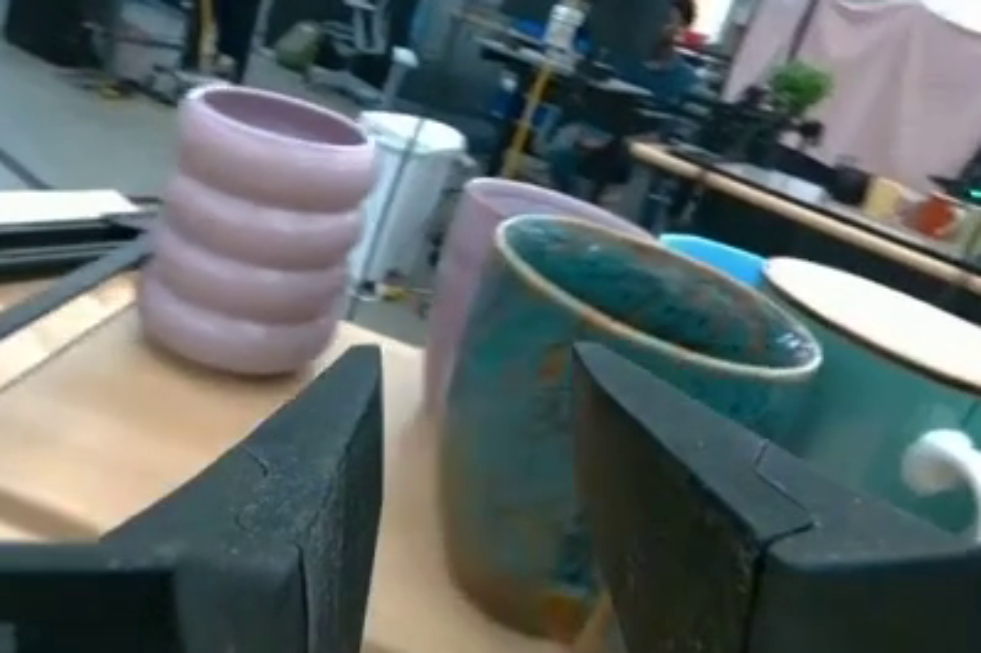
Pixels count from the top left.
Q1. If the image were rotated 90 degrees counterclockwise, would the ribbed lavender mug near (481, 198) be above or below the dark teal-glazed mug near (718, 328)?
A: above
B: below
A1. B

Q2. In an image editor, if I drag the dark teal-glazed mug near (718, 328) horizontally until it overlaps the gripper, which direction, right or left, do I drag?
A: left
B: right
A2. A

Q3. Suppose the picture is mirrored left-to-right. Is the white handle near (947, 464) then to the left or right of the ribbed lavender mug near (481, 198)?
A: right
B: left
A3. B

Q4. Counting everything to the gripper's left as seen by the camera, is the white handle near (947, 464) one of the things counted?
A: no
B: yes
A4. A

